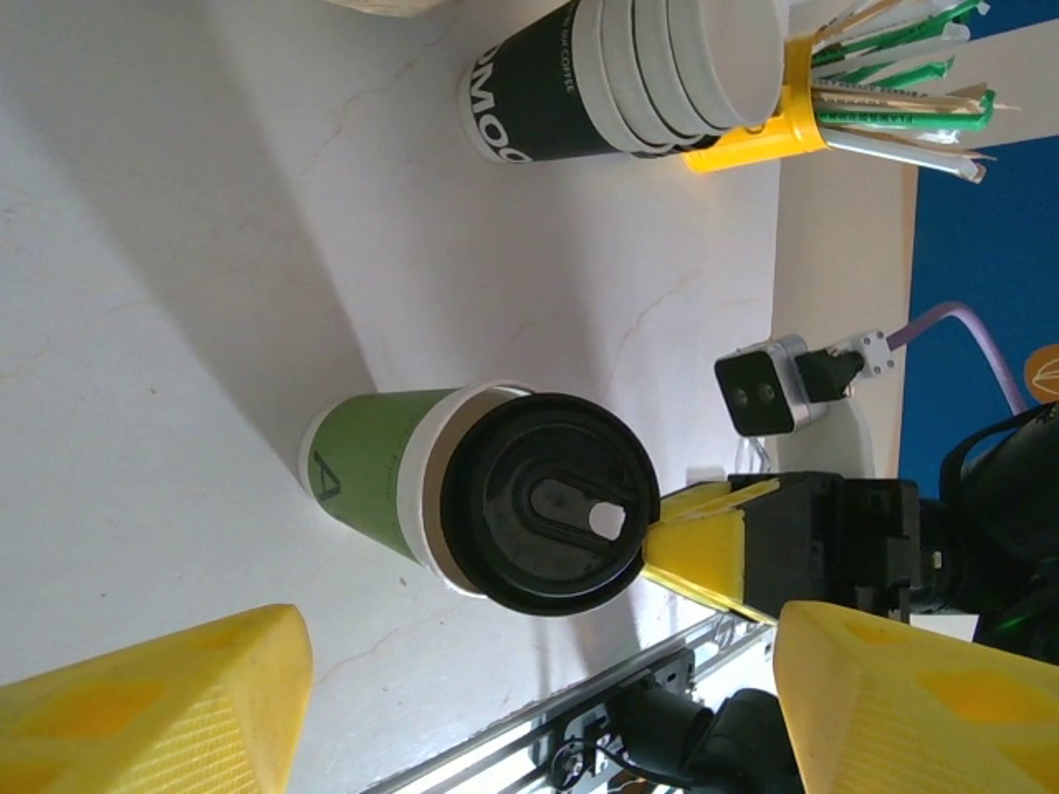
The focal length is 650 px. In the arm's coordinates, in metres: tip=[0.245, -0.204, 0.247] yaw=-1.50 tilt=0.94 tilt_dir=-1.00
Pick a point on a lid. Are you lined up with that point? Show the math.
Lid: at (545, 523)
Spot straight below the gripper: (74, 475)
Offset right in the picture ≈ 0.112 m
Offset up in the picture ≈ -0.019 m
Picture right, in the arm's axes = (cos(yaw), sin(yaw)) = (cos(-1.50), sin(-1.50)) = (0.071, -0.997)
Picture up, in the arm's axes = (-sin(yaw), cos(yaw)) = (0.997, 0.071)
Move = offset right * picture right + offset up * picture up = 0.112 * (0.071, -0.997) + (-0.019) * (0.997, 0.071) = (-0.011, -0.113) m
Target = tip + move = (0.245, -0.204) + (-0.011, -0.113) = (0.234, -0.317) m
Distance to move = sqrt((-0.011)^2 + (-0.113)^2) = 0.114 m
Lined up (within 0.02 m)? 0.114 >= 0.02, so no
